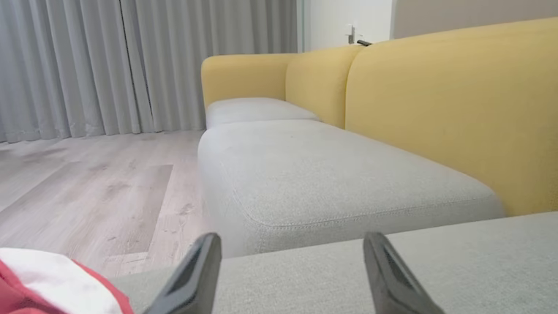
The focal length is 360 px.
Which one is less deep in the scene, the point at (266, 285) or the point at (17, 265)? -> The point at (17, 265)
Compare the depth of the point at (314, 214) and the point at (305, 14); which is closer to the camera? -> The point at (314, 214)
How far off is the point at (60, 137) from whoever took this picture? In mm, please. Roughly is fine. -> Around 3391mm
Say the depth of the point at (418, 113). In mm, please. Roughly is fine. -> Around 1098mm
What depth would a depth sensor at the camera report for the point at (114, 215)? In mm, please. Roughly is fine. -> Around 1516mm
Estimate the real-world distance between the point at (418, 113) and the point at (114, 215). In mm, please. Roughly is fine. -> Around 1256mm
